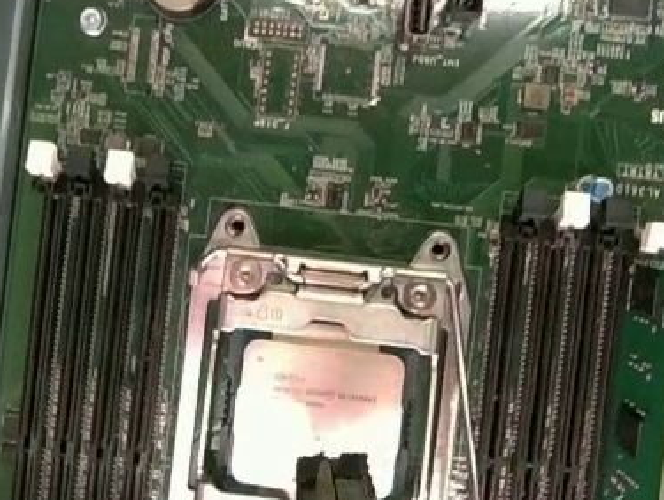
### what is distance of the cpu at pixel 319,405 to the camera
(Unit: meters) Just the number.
0.187

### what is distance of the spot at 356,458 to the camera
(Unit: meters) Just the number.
0.153

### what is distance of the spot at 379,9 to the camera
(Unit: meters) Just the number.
0.189

